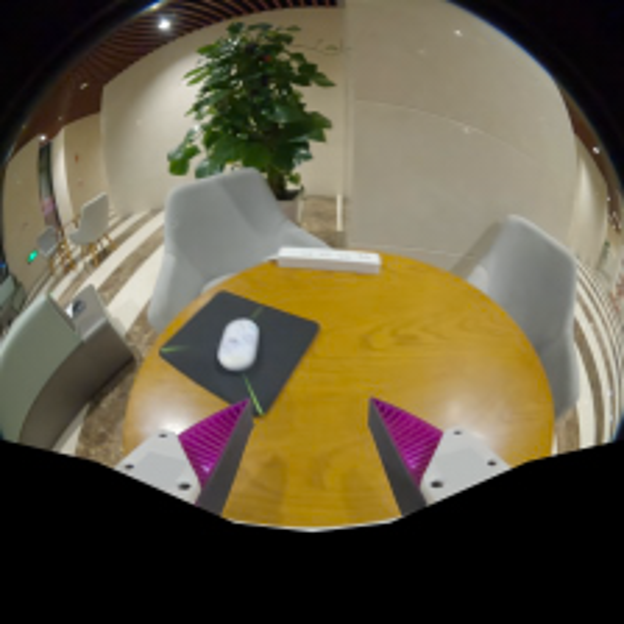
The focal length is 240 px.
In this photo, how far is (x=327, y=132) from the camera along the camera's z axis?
108.47 inches

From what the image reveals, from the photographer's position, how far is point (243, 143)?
1093mm

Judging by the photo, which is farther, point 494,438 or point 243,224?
point 243,224

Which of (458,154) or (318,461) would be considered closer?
(318,461)

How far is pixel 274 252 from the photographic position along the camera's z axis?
3.657 feet

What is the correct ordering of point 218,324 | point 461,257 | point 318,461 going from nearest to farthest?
1. point 318,461
2. point 218,324
3. point 461,257

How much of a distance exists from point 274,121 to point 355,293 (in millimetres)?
1087

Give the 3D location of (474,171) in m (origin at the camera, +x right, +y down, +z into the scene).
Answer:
(0.673, -0.579, 0.705)

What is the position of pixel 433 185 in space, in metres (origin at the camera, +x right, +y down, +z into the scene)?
(0.484, -0.504, 0.794)

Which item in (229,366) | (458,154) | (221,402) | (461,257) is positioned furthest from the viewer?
(461,257)

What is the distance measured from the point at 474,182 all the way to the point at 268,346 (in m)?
1.026

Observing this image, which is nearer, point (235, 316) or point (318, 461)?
point (318, 461)

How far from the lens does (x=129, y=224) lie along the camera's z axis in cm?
315.6

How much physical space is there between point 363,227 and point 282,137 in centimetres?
75.2

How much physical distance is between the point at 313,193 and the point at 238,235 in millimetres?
2857

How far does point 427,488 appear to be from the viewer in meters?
0.060

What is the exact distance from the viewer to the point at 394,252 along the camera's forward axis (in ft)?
3.396

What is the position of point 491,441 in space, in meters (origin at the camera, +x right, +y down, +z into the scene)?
(0.274, 0.199, 0.250)

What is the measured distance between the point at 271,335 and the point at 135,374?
131.4cm

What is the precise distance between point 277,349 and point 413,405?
233 mm

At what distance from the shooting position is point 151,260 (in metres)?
2.143

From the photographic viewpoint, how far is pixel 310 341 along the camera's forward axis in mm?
407

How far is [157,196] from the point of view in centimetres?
334.3
